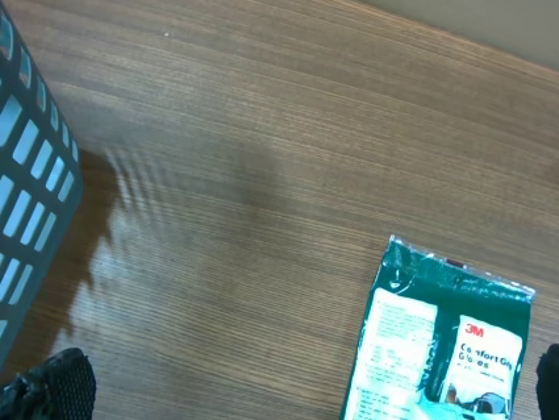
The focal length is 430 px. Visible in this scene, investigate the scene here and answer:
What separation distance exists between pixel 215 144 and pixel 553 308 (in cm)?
32.9

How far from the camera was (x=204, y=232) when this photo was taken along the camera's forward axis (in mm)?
356

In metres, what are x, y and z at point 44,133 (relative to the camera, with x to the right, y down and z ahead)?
(-0.138, -0.045, 0.265)

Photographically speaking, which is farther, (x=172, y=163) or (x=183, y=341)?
(x=172, y=163)

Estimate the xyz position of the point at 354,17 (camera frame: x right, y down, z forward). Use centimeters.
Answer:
(7.7, -19.5, 43.3)

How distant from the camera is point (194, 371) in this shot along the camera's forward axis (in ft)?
1.055

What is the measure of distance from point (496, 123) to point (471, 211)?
10.0 cm

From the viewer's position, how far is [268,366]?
32.5 centimetres

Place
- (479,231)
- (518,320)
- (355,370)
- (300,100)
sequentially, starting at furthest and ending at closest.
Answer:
1. (300,100)
2. (479,231)
3. (518,320)
4. (355,370)

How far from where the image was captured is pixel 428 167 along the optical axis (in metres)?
0.385

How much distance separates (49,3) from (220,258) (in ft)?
0.956

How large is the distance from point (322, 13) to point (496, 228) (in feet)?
0.886

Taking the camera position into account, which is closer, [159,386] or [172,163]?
[159,386]

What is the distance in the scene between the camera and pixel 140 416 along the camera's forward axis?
311mm

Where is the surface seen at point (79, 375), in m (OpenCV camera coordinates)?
(-0.040, 0.034, 0.089)

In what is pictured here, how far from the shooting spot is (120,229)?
35.3 cm

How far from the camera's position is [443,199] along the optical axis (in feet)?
1.235

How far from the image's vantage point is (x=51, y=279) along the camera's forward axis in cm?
33.8

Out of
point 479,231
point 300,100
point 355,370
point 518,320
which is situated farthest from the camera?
point 300,100

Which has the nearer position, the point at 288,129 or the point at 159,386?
the point at 159,386

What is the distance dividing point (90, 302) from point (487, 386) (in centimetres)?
31.3

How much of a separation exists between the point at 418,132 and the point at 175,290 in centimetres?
25.9

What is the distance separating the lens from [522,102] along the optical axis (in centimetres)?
41.4
